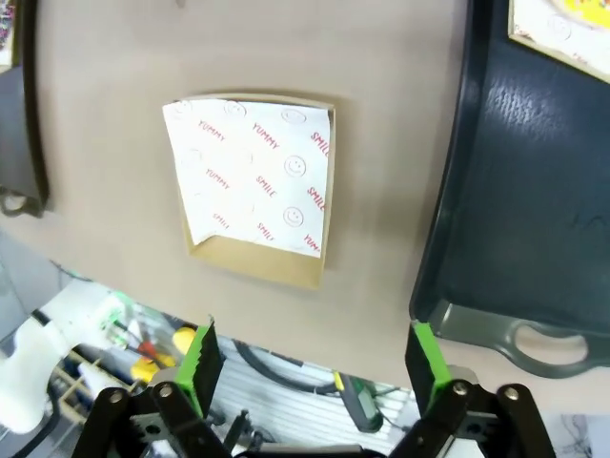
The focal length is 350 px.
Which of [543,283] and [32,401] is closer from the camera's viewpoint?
[543,283]

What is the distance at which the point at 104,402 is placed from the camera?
0.082 meters

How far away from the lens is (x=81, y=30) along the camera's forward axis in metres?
0.264

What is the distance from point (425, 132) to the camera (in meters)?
0.217

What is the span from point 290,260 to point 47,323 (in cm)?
58.3

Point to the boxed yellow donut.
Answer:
(584, 9)

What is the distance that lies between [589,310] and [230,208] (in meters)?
0.334

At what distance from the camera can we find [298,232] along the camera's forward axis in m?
0.284

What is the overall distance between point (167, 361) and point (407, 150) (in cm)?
71.3

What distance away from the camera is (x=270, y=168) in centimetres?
26.6

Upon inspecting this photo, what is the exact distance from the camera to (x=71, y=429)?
6.854 ft

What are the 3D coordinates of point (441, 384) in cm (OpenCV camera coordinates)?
(4.0, 4.4, 9.2)

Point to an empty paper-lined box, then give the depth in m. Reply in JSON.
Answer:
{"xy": [255, 181], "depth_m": 0.276}

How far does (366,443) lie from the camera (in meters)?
0.641

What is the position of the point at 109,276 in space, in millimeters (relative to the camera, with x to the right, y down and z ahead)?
(-276, 54, 421)

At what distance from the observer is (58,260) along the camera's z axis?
1.530 ft

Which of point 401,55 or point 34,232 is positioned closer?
point 401,55

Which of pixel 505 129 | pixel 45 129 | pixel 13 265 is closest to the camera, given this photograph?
pixel 505 129

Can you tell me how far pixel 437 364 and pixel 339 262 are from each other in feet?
0.624
